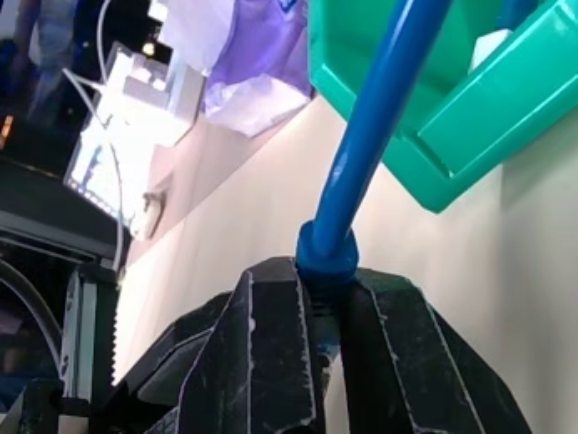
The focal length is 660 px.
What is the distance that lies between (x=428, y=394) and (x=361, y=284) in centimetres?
2.8

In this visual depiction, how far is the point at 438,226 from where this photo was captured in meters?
0.246

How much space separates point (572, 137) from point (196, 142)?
1.399 ft

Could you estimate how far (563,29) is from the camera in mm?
173

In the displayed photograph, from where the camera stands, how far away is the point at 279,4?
16.00 inches

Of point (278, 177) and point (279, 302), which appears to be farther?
point (278, 177)

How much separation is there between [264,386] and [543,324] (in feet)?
0.468

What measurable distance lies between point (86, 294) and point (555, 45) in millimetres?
143

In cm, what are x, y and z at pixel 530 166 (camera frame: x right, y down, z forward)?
(7.7, -1.6, 21.6)

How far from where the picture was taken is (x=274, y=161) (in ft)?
1.348

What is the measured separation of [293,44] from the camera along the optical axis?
0.393 meters

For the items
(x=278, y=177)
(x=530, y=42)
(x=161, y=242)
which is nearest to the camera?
(x=530, y=42)

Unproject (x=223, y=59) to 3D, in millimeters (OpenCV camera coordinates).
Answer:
(-41, -97, 419)

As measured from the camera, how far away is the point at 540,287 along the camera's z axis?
7.71 inches

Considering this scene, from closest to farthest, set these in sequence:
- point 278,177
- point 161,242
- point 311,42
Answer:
point 311,42
point 278,177
point 161,242

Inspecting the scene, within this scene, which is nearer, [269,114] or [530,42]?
[530,42]

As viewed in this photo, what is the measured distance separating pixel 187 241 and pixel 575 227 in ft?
1.199

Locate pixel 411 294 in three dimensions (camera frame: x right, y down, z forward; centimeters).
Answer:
(1.7, 1.1, 9.3)

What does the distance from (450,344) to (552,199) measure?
13.8cm

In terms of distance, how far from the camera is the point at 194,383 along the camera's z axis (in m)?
0.079

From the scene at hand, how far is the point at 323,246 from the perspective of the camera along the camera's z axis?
0.097m

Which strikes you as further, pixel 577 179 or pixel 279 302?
pixel 577 179

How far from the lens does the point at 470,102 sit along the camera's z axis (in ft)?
0.633
